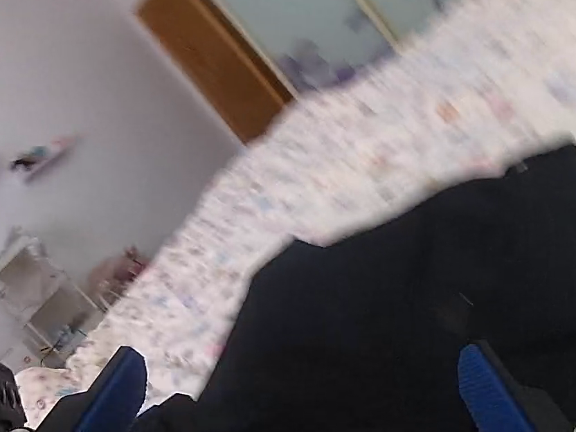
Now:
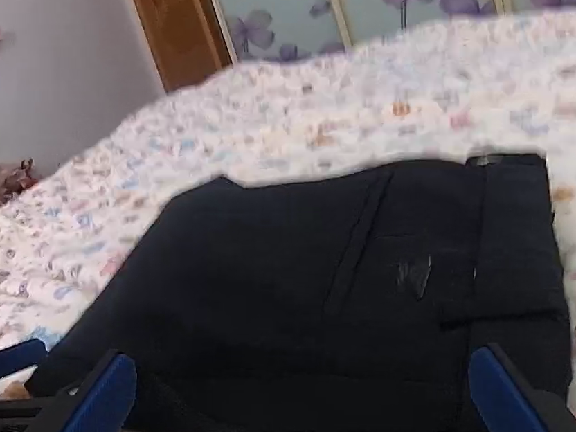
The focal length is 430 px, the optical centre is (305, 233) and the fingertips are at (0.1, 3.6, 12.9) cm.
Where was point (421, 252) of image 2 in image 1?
[469, 280]
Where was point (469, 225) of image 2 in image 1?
[510, 243]
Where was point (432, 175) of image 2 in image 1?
[472, 200]
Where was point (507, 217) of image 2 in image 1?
[540, 225]
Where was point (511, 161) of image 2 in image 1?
[543, 164]
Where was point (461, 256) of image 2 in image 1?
[506, 277]
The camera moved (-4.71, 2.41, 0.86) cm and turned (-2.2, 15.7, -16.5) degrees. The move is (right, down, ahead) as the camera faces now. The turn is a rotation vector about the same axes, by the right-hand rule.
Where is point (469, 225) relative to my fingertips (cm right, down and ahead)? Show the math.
In image 1: (510, 243)
Lens distortion: large, but it has little effect on this depth
Without the rotation = (510, 243) rotated by (2.2, -15.7, 16.5) degrees = (373, 263)
Shift in x = 373 - 469 = -96 px
Pixels from centre = 373 - 305 = 68 px
Depth = (focal length · move right - pixels from centre · move ahead) / shift = (430 · (-4.71) - 68 · 0.86) / (-96) = (-2025.3 - 58.48) / (-96) = -2083.78 / (-96) = 21.7 cm
Right of the camera ≈ 8.8 cm
Down from the camera ≈ -0.4 cm
Offset = (right, down, depth) - fingertips = (8.8, -0.4, 21.7) - (0.1, 3.6, 12.9) = (8.7, -4.0, 8.8) cm
If I closed now, would that point be between the fingertips? no
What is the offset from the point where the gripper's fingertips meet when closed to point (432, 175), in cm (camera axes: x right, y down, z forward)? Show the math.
In image 1: (472, 200)
Lens distortion: small
Without the rotation = (472, 200) rotated by (2.2, -15.7, 16.5) degrees = (353, 216)
Shift in x = 353 - 432 = -79 px
Pixels from centre = 353 - 305 = 48 px
Depth = (focal length · move right - pixels from centre · move ahead) / shift = (430 · (-4.71) - 48 · 0.86) / (-79) = (-2025.3 - 41.28) / (-79) = -2066.58 / (-79) = 26.2 cm
Right of the camera ≈ 8.0 cm
Down from the camera ≈ -3.7 cm
Offset = (right, down, depth) - fingertips = (8.0, -3.7, 26.2) - (0.1, 3.6, 12.9) = (7.9, -7.3, 13.3) cm
If I closed now, would that point be between the fingertips? no
